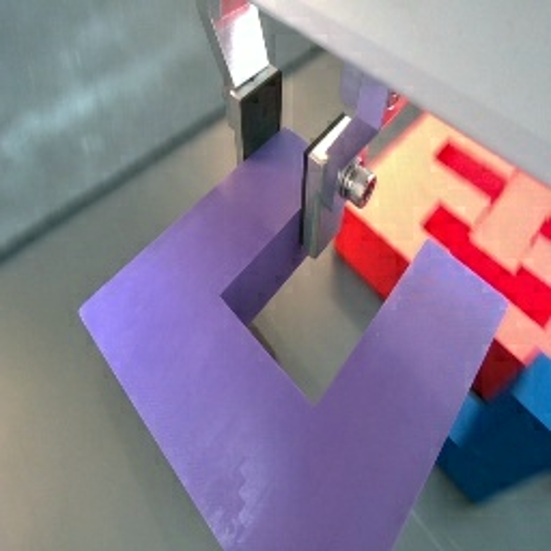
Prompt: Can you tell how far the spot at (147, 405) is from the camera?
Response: about 0.099 m

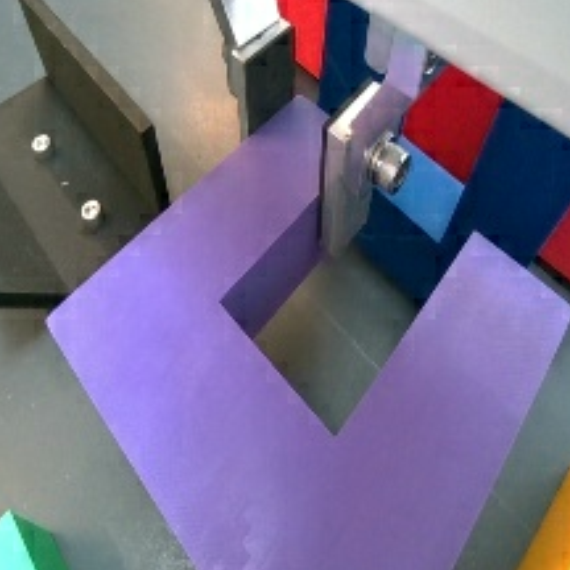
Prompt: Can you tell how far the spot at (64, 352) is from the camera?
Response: about 0.111 m

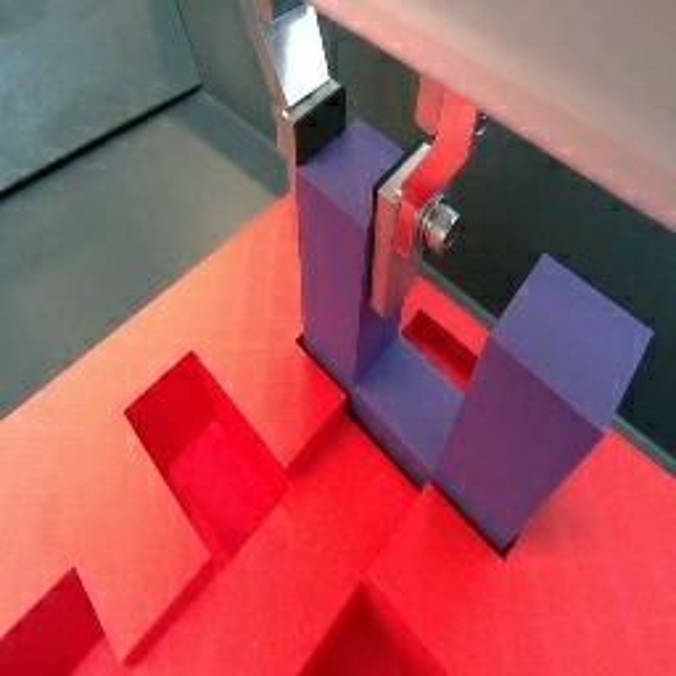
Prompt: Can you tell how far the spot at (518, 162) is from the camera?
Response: about 0.228 m

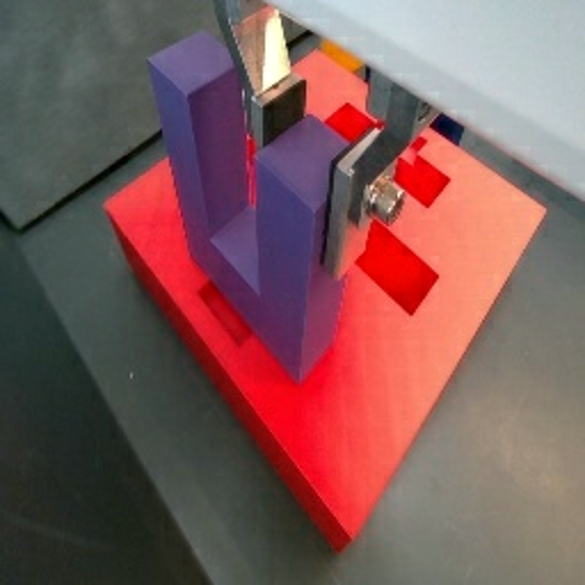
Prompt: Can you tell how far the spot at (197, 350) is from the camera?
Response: about 0.238 m

